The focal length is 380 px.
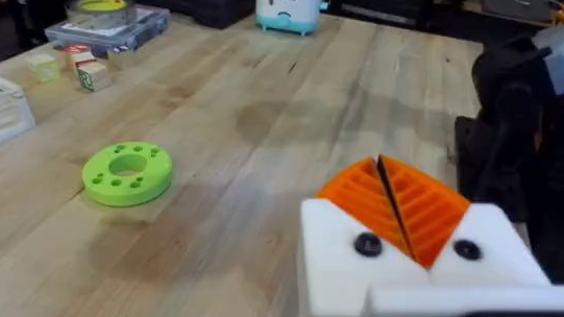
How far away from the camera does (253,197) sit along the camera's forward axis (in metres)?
0.405

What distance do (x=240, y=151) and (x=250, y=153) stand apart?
0.53 inches

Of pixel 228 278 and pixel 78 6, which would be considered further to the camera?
pixel 78 6

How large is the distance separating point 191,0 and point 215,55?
18.1 cm

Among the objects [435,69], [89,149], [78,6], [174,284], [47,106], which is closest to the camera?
[174,284]

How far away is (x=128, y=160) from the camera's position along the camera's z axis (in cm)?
41.5

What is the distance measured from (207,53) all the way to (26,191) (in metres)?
0.395

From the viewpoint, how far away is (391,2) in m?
1.606

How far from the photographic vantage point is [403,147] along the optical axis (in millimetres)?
502

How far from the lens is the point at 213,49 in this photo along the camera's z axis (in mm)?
707

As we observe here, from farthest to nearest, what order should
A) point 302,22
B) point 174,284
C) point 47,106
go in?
1. point 302,22
2. point 47,106
3. point 174,284

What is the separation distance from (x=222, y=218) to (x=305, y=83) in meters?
0.322

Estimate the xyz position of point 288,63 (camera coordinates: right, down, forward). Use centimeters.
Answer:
(1.2, -17.2, 68.3)

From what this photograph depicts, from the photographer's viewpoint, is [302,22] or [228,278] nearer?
[228,278]

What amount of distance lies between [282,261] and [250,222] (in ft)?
0.176

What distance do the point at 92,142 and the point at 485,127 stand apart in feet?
1.532

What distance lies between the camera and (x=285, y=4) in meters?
0.761

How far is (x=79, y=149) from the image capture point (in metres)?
0.445

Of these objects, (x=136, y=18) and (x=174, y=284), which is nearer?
(x=174, y=284)

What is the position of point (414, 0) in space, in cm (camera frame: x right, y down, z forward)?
(54.9, -65.4, 155.7)

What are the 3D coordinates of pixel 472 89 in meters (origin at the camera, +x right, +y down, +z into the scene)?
(0.336, -0.122, 0.663)

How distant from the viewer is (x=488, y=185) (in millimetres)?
409

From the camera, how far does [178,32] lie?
0.753 meters
